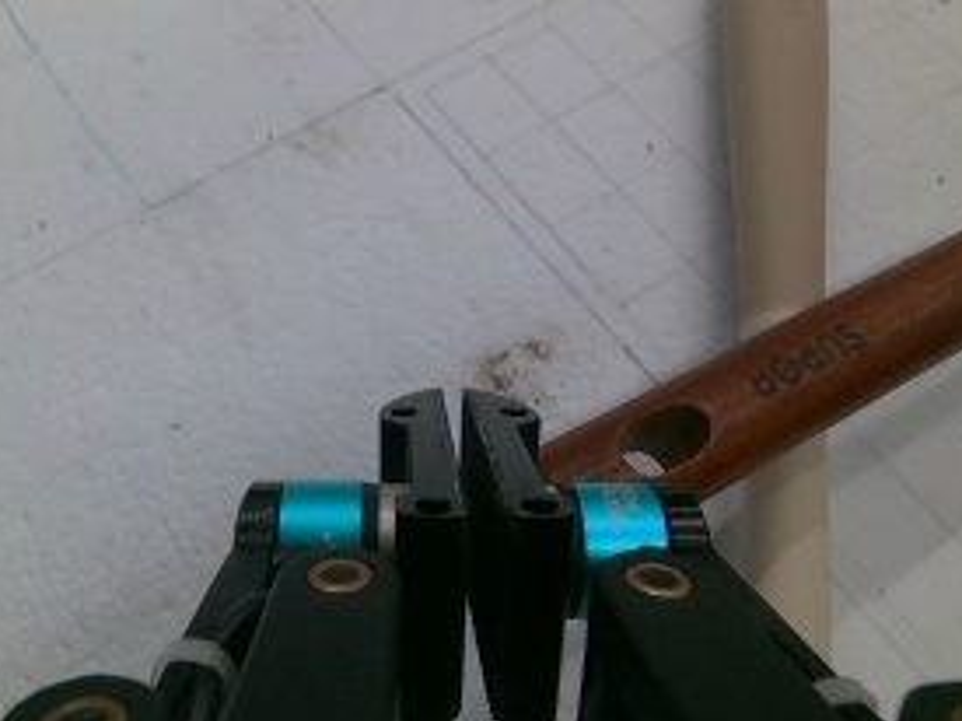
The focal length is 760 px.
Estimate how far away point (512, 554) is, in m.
0.078
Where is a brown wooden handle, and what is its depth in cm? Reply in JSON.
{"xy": [729, 414], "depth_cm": 9.8}
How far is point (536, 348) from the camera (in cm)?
15.6
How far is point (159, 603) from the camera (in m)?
0.138
